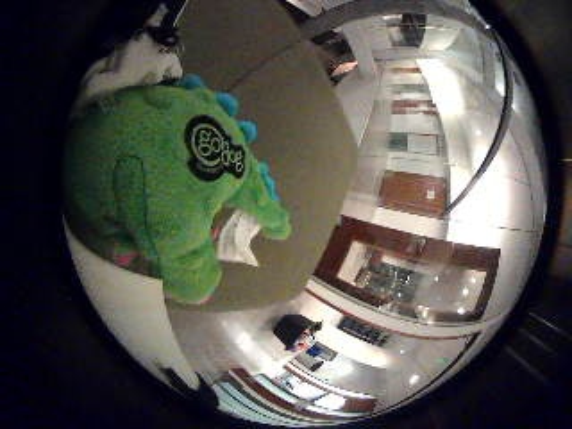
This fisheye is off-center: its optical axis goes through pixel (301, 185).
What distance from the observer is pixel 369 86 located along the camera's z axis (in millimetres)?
2885

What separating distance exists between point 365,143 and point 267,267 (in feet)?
7.595

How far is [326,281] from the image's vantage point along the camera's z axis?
121.3 centimetres

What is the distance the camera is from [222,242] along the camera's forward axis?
0.626 feet

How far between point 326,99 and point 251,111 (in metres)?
0.266

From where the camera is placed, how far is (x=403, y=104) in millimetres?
3466

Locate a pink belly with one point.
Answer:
(126, 258)

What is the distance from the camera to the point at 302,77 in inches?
11.27

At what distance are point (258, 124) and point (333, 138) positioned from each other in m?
0.280

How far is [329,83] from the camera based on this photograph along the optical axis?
0.376 metres

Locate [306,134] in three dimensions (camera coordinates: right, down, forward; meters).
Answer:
(0.009, -0.121, 0.330)

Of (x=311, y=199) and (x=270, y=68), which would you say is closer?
(x=270, y=68)

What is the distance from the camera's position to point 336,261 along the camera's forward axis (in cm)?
130.0

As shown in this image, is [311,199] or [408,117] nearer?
[311,199]

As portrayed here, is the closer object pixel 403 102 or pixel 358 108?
pixel 358 108

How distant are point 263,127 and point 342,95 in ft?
12.583

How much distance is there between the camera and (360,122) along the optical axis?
2269mm

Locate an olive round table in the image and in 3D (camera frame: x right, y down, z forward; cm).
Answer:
(304, 151), at (0.4, -8.0, 33.5)

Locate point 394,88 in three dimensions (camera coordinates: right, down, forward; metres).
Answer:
(3.304, -3.414, 3.591)
